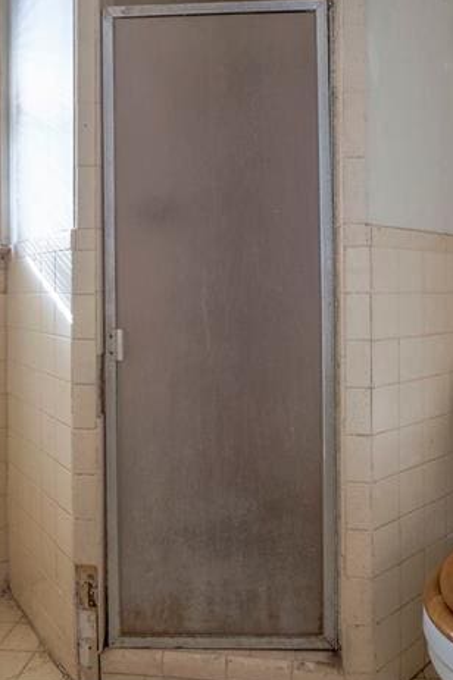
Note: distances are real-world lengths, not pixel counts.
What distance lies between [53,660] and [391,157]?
1655 millimetres

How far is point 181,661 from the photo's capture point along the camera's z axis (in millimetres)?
1646

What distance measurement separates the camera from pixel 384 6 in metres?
1.45

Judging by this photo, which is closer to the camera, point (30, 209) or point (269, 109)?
point (269, 109)

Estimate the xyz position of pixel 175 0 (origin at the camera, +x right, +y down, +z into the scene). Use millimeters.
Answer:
(-198, -1329, 2210)

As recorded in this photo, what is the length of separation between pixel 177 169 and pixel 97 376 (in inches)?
22.9

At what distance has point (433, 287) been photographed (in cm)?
165

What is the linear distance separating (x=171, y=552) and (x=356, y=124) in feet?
3.97

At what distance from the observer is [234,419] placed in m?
1.60

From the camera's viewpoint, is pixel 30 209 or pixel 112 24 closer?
pixel 112 24

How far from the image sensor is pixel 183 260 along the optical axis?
1567mm

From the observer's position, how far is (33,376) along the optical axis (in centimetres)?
182

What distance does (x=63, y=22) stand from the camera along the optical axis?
152 centimetres

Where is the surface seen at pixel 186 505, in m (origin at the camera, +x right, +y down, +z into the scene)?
(-0.11, 0.43, 1.64)

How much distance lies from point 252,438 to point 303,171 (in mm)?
711

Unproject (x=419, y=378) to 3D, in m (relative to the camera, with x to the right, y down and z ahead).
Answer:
(0.52, 0.10, 1.63)

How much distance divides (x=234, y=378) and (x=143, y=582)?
0.60 m

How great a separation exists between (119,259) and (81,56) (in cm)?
54

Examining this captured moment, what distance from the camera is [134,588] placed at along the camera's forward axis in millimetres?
1675

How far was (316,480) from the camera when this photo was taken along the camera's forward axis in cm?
160
